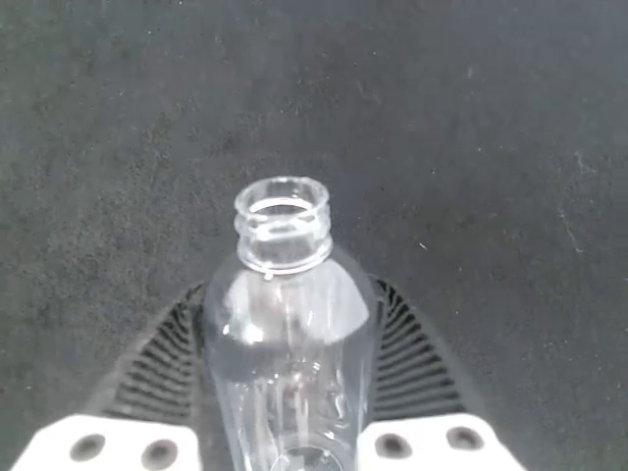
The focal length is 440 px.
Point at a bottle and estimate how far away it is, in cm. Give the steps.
Position in the image: (288, 306)
Edges: (205, 323), (375, 323)
Size in pixels = 375 - 205 = 170 px
Actual size ≈ 4.5 cm
Distance from the camera = focal length * actual size / size in pixels = 440 * 4.5 / 170 = 11.6 cm
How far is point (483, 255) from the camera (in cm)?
21.0
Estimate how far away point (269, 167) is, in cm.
20.8
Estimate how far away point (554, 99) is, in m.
0.21
